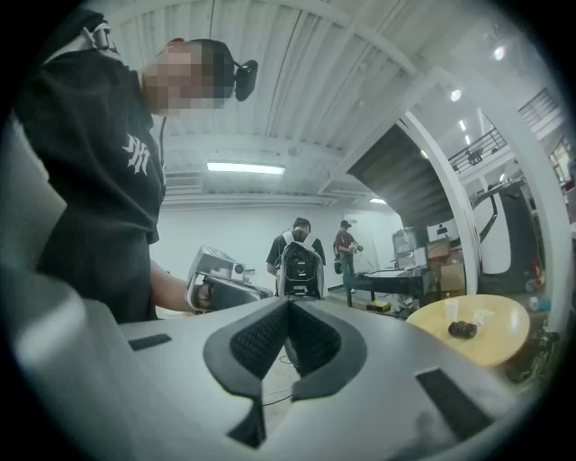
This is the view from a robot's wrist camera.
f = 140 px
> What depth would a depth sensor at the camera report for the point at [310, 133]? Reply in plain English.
I'd estimate 5.9 feet.
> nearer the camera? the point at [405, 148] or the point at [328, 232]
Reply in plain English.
Should be the point at [405, 148].
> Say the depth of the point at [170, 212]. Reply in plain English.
I'd say 8.5 feet.
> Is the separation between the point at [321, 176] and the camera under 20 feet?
yes
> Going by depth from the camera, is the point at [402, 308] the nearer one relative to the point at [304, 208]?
yes
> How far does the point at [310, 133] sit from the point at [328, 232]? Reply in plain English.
It's about 8.1 feet.
